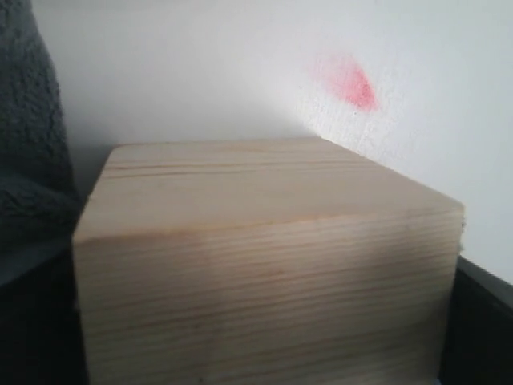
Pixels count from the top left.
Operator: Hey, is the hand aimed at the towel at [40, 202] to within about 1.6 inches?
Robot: no
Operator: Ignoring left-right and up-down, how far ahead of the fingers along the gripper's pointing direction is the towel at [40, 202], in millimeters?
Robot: 18
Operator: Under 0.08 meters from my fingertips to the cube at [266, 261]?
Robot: yes
